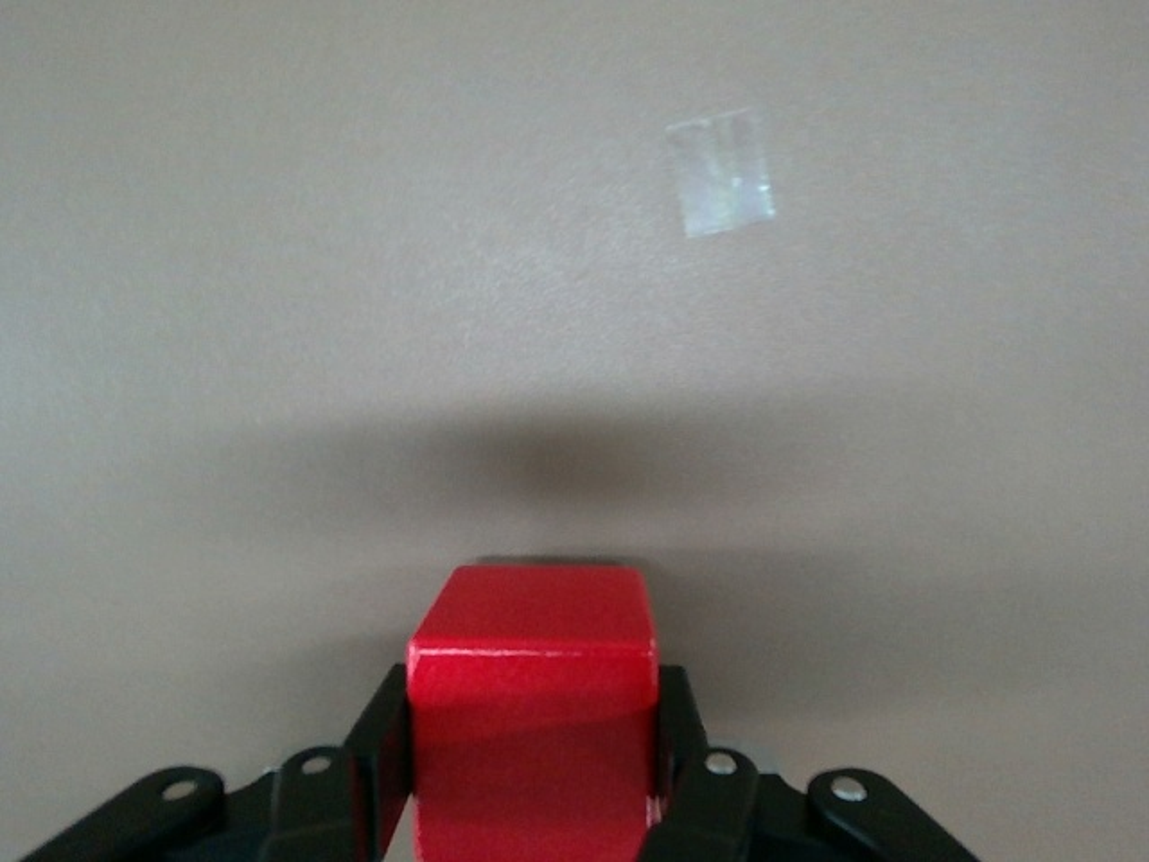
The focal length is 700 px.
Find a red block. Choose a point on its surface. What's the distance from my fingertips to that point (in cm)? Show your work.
Where the fingertips would meet: at (536, 702), depth ≈ 16.4 cm
Red block: at (532, 659), depth ≈ 13.2 cm
Forward = object depth - fingertip depth = 13.2 - 16.4 = -3.2 cm
Right of the fingertips ≈ 0.1 cm
Down from the fingertips ≈ -2.0 cm
Straight-line distance = √(forward² + right² + down²) = √((-3.2)² + 0.1² + (-2.0)²) = 3.8 cm
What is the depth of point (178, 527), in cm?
19.1
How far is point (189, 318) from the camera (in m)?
0.184
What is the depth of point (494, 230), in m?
0.181
